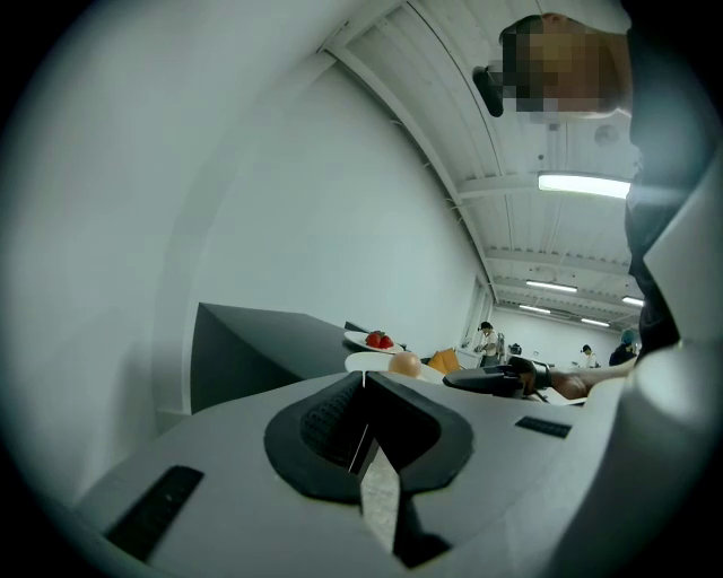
In the comparison between point column 257, row 327 and point column 232, row 301, the closer to the camera is point column 257, row 327.
Between point column 490, row 227 and point column 491, row 202, the more distant from the lens is point column 490, row 227.
Along the camera's viewing axis, point column 349, row 301 is 1.1 m out.
